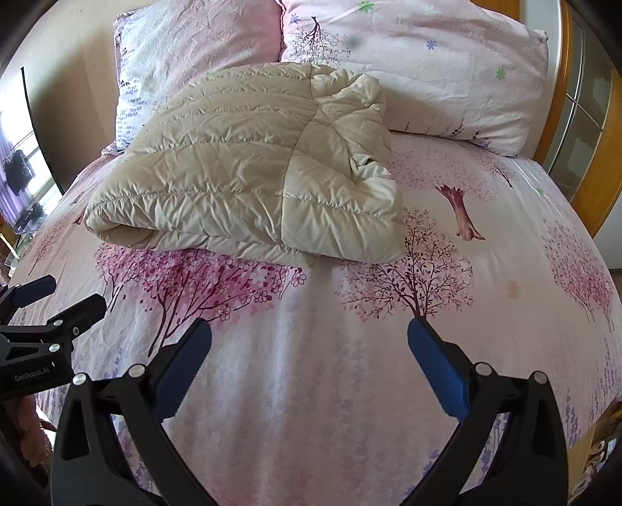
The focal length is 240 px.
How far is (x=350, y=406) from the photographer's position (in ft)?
0.402

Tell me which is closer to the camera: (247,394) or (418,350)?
(418,350)

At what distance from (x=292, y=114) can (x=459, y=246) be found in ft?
0.651

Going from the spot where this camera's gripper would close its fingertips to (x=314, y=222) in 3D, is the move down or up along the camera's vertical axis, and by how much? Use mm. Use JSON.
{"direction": "up", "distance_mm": 56}

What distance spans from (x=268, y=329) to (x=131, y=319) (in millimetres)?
122

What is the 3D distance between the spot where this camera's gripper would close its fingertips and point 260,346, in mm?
47

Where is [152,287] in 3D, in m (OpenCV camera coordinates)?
(-0.139, 0.029, 0.177)

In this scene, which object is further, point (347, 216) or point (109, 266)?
point (109, 266)

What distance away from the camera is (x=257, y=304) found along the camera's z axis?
6.68 inches

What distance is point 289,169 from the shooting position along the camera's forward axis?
157 millimetres

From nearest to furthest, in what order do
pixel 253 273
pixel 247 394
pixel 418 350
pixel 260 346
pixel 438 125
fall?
pixel 418 350 < pixel 247 394 < pixel 260 346 < pixel 253 273 < pixel 438 125

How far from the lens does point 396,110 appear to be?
0.331 m

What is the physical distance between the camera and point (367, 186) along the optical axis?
16.0 centimetres

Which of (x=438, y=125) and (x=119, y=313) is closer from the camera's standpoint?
(x=119, y=313)

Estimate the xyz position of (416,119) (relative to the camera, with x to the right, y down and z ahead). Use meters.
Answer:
(0.181, -0.232, 0.335)

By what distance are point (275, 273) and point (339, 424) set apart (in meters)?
0.121

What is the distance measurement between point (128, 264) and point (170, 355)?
180mm

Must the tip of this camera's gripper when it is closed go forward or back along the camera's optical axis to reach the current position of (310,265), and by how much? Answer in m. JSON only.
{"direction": "forward", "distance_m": 0.054}

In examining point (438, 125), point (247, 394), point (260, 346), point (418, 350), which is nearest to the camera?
point (418, 350)

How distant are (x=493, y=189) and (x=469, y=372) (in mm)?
332

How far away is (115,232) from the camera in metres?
0.160

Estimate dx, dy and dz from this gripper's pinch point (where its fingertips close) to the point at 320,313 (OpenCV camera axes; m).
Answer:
(0.006, 0.005, 0.034)

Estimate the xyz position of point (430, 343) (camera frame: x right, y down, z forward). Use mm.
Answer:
(51, 37, 87)

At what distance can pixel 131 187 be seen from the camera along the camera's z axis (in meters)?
0.130

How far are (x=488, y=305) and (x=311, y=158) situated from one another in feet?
0.623

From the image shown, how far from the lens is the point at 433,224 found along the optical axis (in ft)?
0.721

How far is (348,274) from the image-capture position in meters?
0.184
